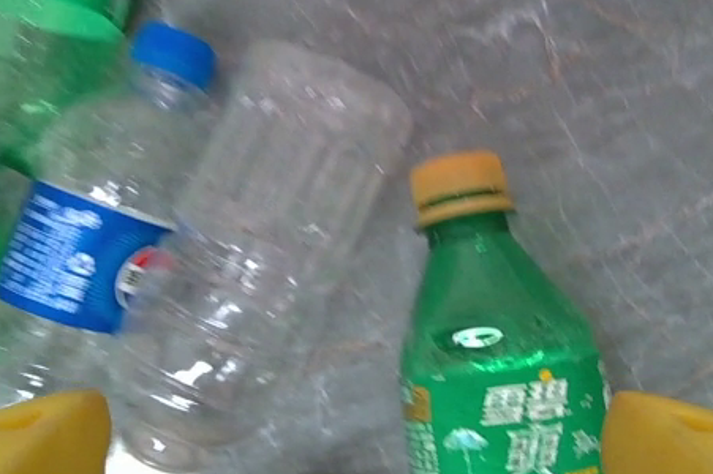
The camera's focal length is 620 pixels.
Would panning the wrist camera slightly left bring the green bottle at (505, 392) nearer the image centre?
No.
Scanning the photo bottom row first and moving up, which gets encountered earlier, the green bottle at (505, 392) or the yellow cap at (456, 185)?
The green bottle.
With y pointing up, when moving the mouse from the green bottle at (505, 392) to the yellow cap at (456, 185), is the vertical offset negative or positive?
Positive.
